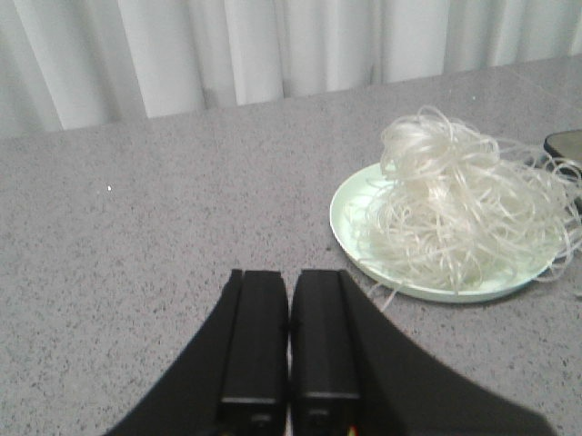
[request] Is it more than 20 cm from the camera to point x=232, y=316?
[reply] No.
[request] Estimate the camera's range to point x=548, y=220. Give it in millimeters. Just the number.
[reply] 323
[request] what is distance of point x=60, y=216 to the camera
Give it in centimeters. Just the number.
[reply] 46.0
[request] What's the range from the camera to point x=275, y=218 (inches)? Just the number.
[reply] 16.8
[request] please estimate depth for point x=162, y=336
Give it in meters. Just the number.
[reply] 0.324
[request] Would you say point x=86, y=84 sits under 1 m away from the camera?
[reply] Yes.
